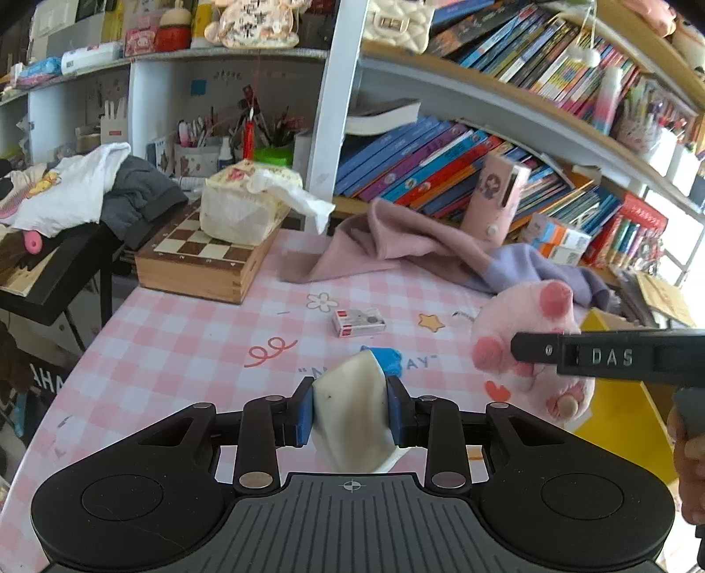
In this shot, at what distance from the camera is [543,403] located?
0.609 ft

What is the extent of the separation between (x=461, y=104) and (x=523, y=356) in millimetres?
660

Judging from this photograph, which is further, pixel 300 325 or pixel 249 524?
pixel 300 325

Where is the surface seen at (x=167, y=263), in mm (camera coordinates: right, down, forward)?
(-219, -49, 338)

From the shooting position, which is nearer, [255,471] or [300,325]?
[255,471]

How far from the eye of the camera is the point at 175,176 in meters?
0.626

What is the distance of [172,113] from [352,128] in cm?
47.5

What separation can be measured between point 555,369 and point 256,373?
0.838ft

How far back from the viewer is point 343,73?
38.7cm

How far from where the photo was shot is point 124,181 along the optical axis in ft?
1.342

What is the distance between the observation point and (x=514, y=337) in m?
0.180

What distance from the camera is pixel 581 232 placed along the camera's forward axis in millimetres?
553

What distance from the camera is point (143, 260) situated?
0.334 m

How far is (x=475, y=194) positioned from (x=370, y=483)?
562mm

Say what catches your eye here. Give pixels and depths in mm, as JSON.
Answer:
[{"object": "pink checked table", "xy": [185, 335], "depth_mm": 318}]

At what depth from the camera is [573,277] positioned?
0.520 m

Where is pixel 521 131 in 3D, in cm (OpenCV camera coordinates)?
(38.6, -40.5, 61.5)

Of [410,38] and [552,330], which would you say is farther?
[410,38]
